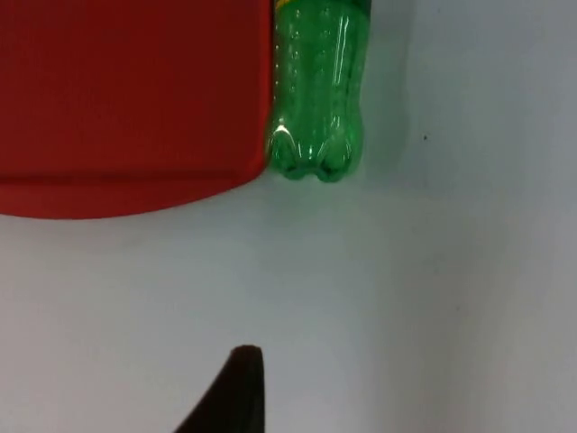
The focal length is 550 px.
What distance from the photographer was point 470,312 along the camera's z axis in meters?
0.35

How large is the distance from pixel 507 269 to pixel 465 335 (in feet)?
0.16

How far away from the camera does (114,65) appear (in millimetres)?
397

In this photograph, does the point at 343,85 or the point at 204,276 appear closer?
the point at 343,85

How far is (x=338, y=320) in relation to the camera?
35.8 cm

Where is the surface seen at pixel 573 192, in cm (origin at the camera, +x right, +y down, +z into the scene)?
(18.2, -2.5, 35.3)

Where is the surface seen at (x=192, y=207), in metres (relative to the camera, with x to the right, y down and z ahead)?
(-0.065, -0.017, 0.378)

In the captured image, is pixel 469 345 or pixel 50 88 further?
pixel 50 88

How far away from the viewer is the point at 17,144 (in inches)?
15.60

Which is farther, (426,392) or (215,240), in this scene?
(215,240)

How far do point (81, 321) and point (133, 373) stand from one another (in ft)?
0.17

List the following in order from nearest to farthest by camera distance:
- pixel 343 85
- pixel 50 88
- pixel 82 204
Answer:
1. pixel 343 85
2. pixel 82 204
3. pixel 50 88

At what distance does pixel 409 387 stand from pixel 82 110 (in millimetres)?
293

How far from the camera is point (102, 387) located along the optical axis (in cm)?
36.9

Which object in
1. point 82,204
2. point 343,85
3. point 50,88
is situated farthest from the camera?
point 50,88

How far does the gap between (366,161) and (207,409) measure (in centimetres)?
29.8

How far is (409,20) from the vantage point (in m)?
0.38

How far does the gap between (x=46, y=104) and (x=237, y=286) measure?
0.19 m

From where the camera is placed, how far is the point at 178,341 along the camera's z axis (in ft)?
1.21

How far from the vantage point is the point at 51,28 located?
405 mm

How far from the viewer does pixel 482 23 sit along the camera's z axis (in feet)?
1.23

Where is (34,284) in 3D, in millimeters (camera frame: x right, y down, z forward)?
(-175, 36, 383)

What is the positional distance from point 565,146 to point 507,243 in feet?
0.24
